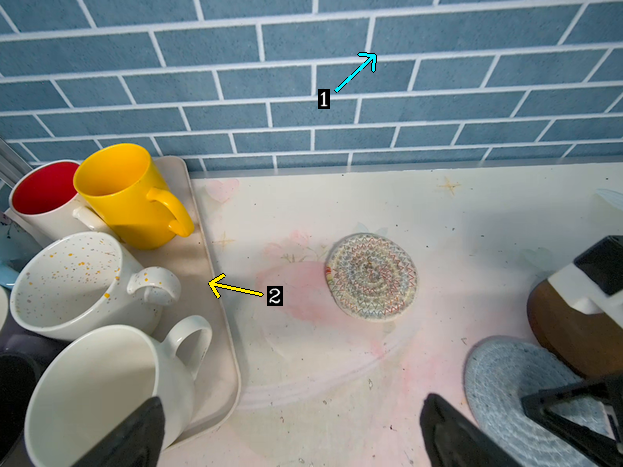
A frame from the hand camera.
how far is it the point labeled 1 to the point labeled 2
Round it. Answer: About 32 centimetres.
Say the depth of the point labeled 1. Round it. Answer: About 33 centimetres.
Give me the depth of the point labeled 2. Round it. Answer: About 30 centimetres.
